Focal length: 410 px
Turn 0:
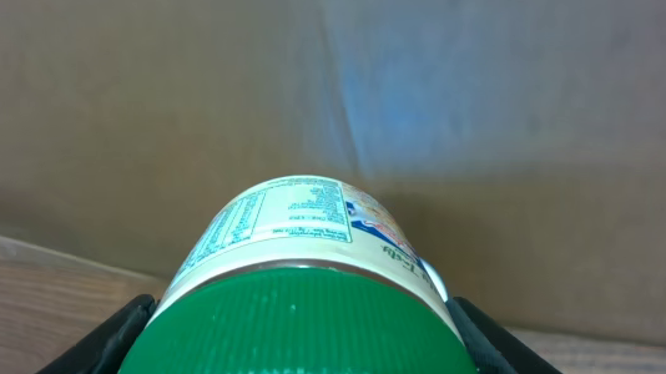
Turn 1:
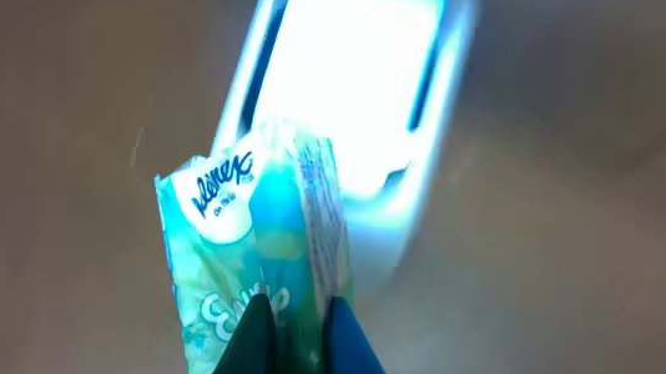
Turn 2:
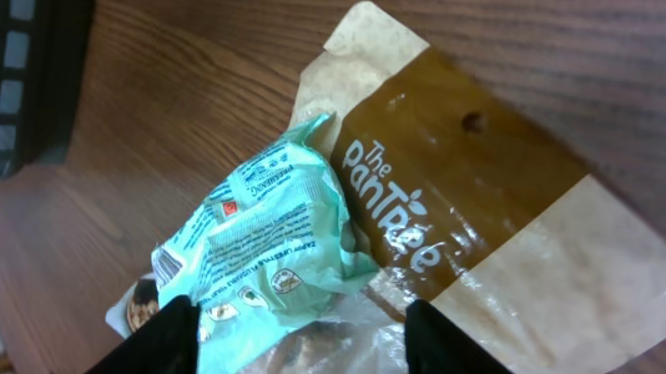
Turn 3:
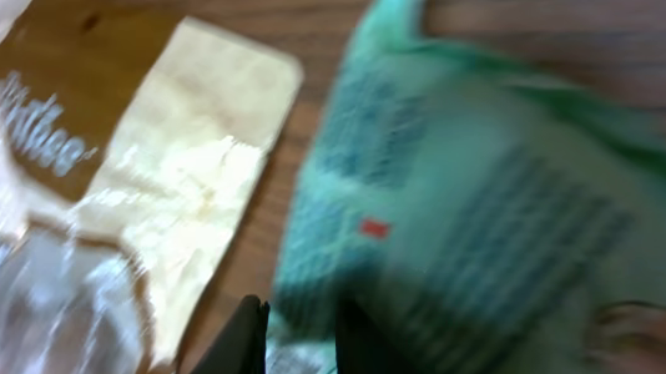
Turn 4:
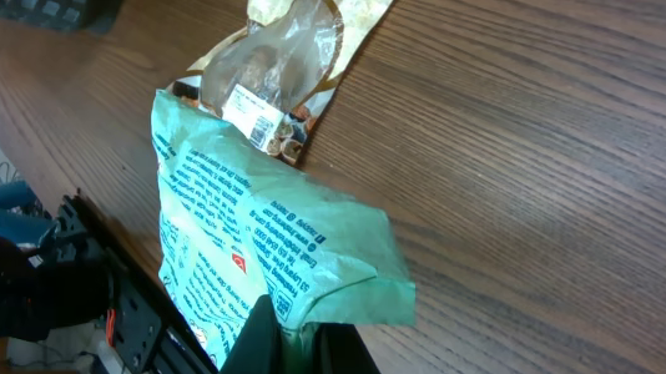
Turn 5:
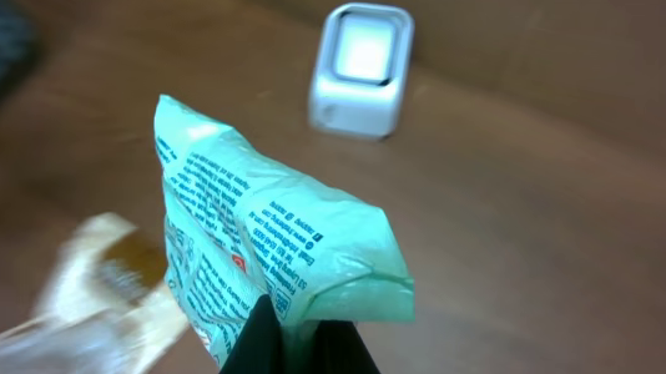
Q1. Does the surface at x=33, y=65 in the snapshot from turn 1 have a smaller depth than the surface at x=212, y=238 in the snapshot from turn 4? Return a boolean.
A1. False

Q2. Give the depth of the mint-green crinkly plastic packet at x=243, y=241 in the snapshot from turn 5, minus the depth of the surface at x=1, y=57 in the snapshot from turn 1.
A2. -6.2 inches.

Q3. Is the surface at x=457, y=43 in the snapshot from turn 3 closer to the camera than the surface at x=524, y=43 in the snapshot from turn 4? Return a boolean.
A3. True

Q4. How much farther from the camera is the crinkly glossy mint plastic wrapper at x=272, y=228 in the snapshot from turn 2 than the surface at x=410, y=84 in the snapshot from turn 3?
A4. 2.1 inches.

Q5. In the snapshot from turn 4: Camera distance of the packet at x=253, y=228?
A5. 3.7 inches.

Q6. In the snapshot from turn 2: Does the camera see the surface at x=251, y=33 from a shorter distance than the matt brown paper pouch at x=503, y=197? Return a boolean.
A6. False

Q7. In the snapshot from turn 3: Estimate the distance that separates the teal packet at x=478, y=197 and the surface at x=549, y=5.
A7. 1.7 inches.

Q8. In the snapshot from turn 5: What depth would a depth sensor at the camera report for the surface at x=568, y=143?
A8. 18.2 inches.

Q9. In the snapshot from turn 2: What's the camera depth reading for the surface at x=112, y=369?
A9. 2.4 inches.

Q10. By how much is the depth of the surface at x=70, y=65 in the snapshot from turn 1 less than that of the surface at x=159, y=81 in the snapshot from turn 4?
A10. 7.4 inches.

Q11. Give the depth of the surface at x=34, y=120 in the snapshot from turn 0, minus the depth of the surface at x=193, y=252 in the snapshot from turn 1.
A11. 6.5 inches.

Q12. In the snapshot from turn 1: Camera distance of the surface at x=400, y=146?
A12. 6.4 inches.

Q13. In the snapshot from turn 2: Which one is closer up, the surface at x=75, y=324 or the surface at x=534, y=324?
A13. The surface at x=534, y=324.

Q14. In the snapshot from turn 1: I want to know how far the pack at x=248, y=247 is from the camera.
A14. 3.7 inches.

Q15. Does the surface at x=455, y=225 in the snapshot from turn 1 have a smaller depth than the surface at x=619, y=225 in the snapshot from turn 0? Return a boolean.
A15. False

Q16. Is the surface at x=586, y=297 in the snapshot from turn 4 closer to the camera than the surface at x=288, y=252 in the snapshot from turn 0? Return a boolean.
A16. False

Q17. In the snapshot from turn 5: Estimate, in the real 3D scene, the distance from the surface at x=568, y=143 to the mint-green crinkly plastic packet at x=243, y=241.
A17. 18.3 inches.

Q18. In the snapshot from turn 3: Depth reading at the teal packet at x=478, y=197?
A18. 3.1 inches.

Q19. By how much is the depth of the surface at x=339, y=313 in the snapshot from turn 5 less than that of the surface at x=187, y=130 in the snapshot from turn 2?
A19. 6.8 inches.

